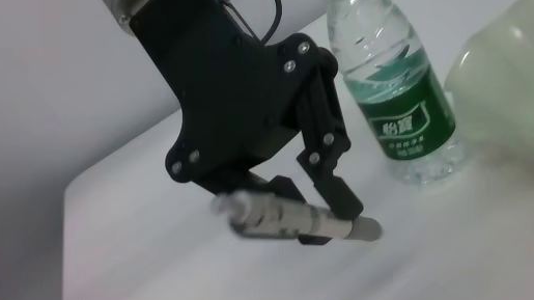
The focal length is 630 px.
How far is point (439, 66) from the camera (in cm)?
59.1
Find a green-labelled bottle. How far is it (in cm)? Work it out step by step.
Location: (391, 89)
Endpoints: (345, 84), (423, 45)
Span in the image = sqrt((423 - 345)**2 + (84 - 45)**2) = 87 px
Real span ~ 5.9 cm
Depth = focal length * real span / span in the image = 630 * 5.9 / 87 = 42.7 cm
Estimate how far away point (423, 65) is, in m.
0.421
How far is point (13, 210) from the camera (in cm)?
78.3
